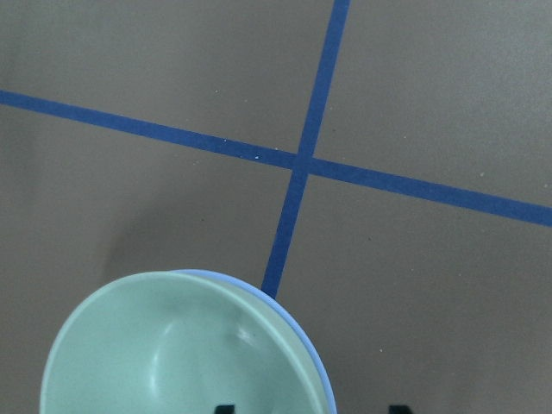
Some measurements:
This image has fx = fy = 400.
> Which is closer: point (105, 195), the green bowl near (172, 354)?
The green bowl near (172, 354) is closer to the camera.
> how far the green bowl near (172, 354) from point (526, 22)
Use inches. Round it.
Around 11 in, point to point.
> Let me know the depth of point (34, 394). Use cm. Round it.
Point (34, 394) sits about 25 cm away.
